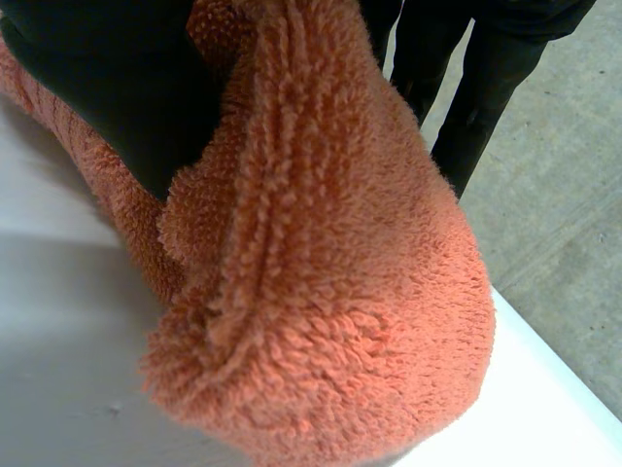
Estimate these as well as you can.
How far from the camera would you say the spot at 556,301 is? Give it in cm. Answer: Around 52.7 centimeters.
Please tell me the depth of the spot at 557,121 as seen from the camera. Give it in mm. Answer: Somewhere near 565 millimeters.
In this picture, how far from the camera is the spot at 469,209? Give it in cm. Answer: It's 62.5 centimeters away.
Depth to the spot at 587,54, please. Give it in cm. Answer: Around 55.5 centimeters.
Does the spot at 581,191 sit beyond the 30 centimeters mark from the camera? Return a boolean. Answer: true
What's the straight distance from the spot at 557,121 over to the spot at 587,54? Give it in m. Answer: I get 0.101 meters.
